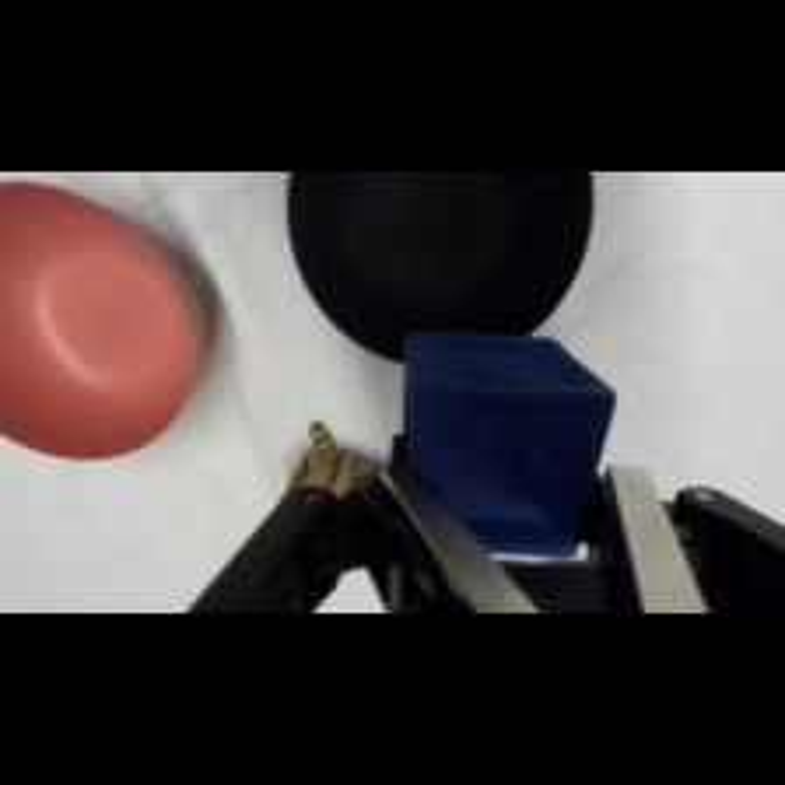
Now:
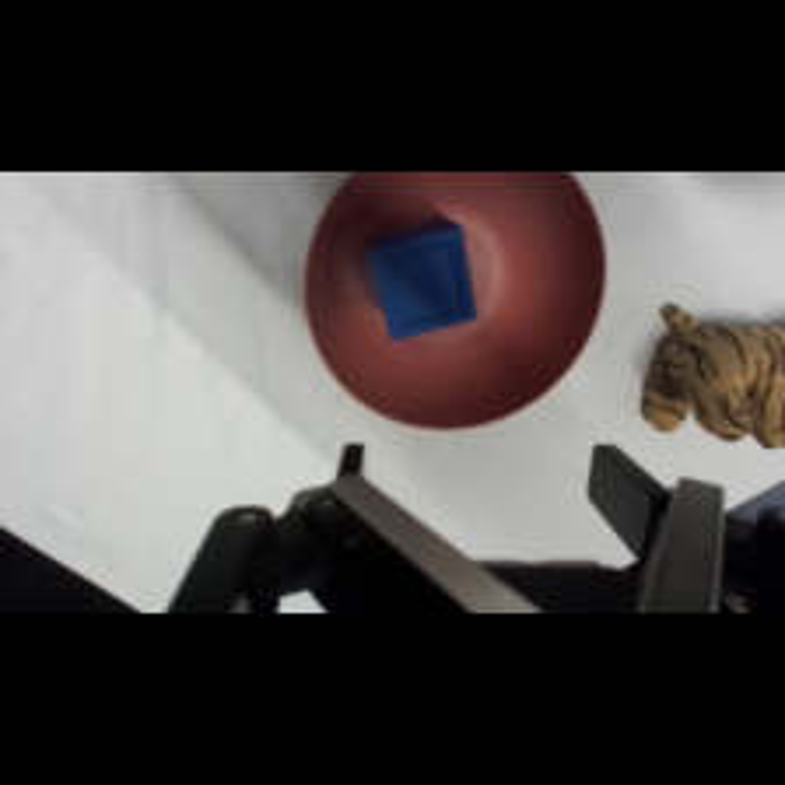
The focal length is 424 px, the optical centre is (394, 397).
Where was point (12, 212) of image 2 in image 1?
out of view
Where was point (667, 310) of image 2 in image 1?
[314, 425]
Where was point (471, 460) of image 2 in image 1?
[118, 496]
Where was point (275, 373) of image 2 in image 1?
out of view
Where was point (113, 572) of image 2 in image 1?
out of view
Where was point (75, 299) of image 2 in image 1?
out of view
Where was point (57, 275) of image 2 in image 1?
out of view
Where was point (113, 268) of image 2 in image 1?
out of view
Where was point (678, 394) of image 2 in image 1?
hidden
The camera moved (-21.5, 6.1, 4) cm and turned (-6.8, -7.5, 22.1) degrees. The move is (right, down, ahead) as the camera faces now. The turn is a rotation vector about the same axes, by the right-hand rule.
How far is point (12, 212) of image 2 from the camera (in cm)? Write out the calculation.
Same point in image 1: out of view, so can't triangulate
Depth: about 27.6 cm
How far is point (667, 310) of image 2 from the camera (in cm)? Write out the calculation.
Same point in image 1: (314, 425)
Lens distortion: small
With the camera's turn undone = (314, 425) rotated by (6.8, 7.5, -22.1) degrees = (376, 393)
Shift in x = 376 - 667 = -291 px
Pixels from centre = 376 - 394 = -18 px
Depth = (focal length * move right - pixels from centre * move ahead) / shift = (424 * (-21.5) - (-18) * 4) / (-291) = (-9116 - (-72)) / (-291) = -9044 / (-291) = 31.1 cm
